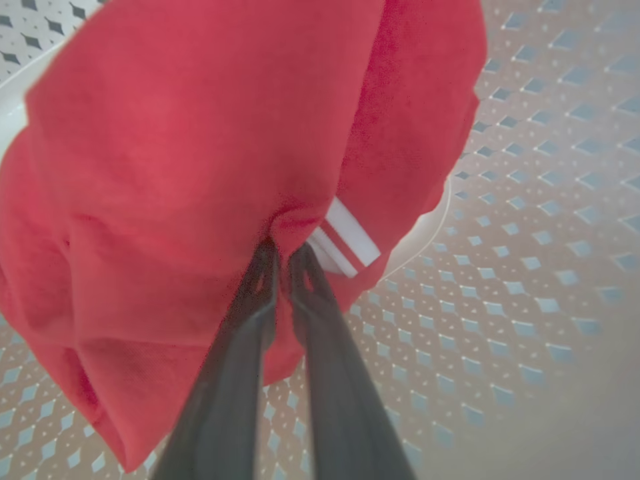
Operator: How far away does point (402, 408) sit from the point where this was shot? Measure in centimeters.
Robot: 14.2
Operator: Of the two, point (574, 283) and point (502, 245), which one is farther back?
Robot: point (502, 245)
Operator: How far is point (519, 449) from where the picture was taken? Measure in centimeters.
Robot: 11.2
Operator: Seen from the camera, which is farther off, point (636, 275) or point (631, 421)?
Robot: point (636, 275)
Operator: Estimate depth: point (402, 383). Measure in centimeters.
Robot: 15.1
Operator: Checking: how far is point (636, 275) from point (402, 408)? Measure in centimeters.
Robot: 10.0
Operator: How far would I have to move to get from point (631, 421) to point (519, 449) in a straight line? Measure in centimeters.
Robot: 3.3
